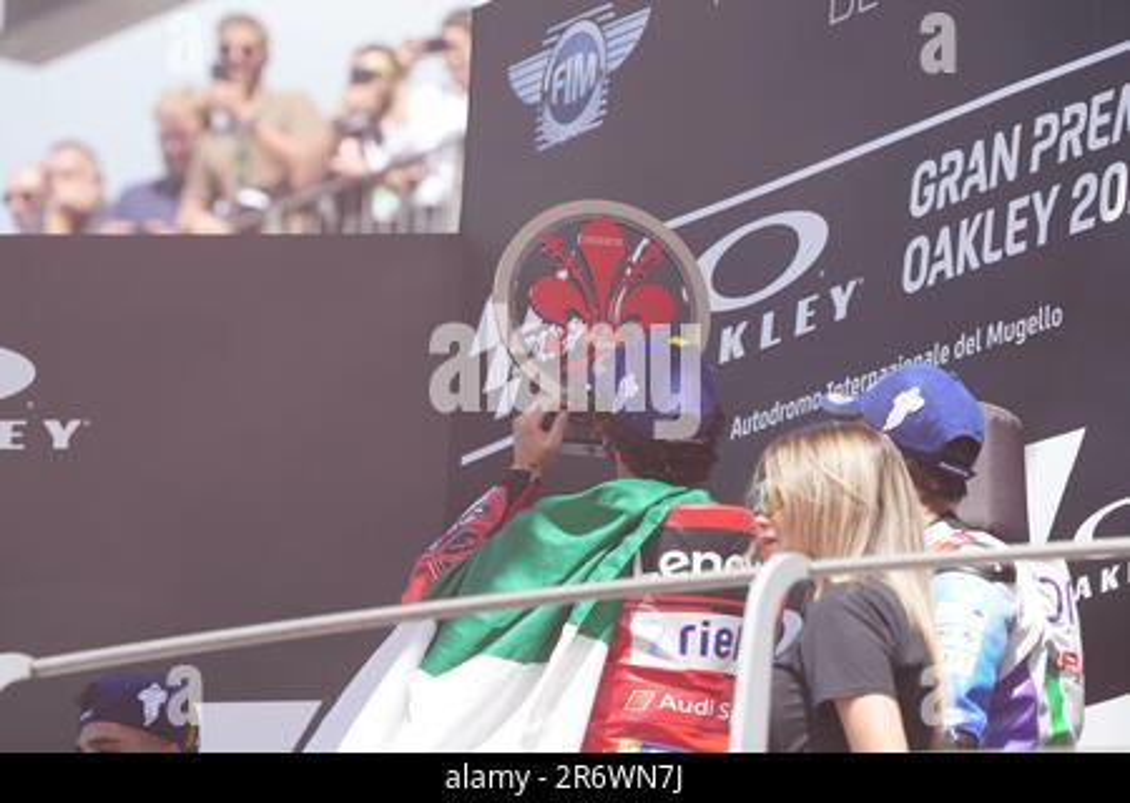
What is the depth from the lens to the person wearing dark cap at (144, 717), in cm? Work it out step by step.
Edge pixels: (77, 715), (196, 714)
Real size across the line of sight: about 23.3 cm
Size in pixels = sqrt((196 - 77)^2 + (715 - 714)^2) = 119 px
Focal length: about 5170 px
Depth = focal length * real size / size in pixels = 5170 * 23.3 / 119 = 1012.3 cm
